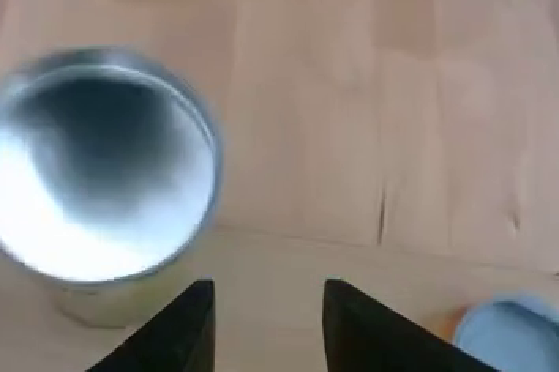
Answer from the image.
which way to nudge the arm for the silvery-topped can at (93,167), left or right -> left
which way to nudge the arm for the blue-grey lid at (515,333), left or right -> right
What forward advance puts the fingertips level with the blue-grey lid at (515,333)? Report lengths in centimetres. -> 8.7 centimetres
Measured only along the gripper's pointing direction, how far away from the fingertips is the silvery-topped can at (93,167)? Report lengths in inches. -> 1.2 inches
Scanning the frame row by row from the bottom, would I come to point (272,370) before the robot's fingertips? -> yes
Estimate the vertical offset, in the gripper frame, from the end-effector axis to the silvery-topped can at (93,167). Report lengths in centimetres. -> up: 2.1 centimetres
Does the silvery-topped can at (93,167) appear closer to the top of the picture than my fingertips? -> yes
